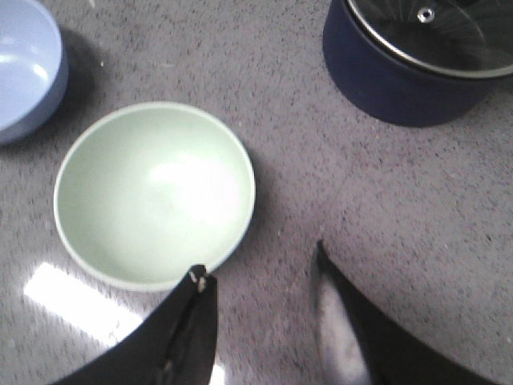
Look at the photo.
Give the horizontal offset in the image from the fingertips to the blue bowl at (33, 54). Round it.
19 centimetres to the left
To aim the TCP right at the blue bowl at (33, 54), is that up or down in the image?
up
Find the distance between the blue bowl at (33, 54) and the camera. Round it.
approx. 34 centimetres
